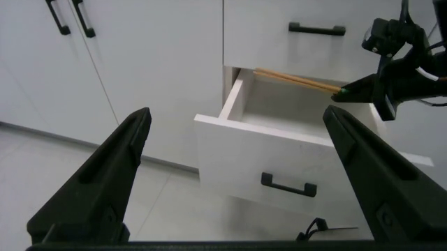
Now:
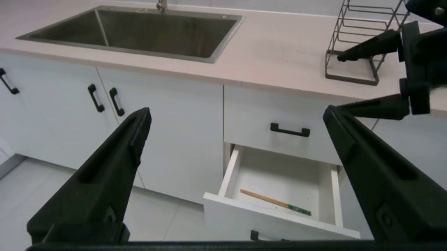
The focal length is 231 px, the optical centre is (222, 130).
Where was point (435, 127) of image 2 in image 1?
out of view
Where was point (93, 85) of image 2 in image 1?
out of view
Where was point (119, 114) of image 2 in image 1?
[89, 35]
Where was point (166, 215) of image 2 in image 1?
[155, 185]
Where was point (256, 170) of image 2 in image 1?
[265, 116]
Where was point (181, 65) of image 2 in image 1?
out of view
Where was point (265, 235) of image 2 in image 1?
[282, 178]
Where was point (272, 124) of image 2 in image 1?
[291, 24]
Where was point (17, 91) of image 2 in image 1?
out of view
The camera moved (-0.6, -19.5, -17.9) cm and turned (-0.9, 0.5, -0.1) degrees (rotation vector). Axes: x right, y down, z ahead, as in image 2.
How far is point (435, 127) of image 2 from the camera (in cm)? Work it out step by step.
Same point in image 1: out of view, so can't triangulate
Estimated depth: about 50.5 cm
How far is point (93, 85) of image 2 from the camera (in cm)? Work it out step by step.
Same point in image 1: out of view, so can't triangulate
Estimated depth: about 69.6 cm
